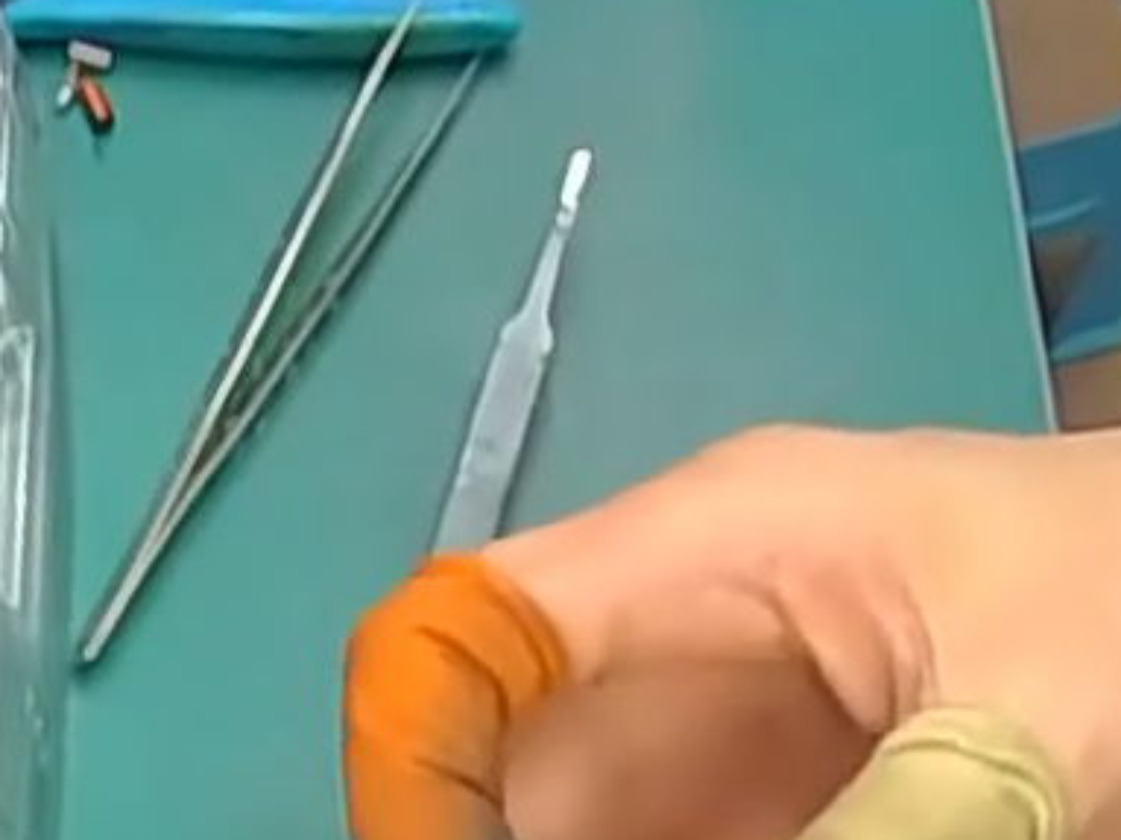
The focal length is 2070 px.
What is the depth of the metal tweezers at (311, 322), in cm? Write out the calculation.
Opposite edges: (477, 53), (75, 653)
Real span across the view ≈ 12.2 cm
Apparent span = √((477 - 75)² + (653 - 53)²) = 722 px
Depth = focal length × real span / apparent span = 2070 × 12.2 / 722 = 35.0 cm
